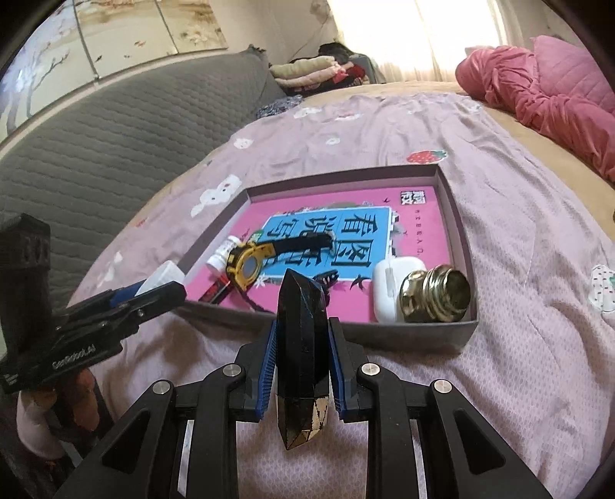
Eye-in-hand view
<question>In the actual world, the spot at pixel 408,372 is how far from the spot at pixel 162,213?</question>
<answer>Around 598mm.</answer>
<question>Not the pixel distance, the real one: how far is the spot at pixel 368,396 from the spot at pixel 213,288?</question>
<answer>Around 209mm.</answer>
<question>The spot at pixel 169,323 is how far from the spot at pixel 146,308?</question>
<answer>Around 128mm.</answer>
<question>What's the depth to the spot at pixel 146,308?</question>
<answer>Around 126mm.</answer>
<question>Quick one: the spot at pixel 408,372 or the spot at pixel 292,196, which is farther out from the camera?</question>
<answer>The spot at pixel 292,196.</answer>
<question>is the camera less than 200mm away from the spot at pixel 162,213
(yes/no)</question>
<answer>No.</answer>
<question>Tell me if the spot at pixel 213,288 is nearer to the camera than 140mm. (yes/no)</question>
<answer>No.</answer>
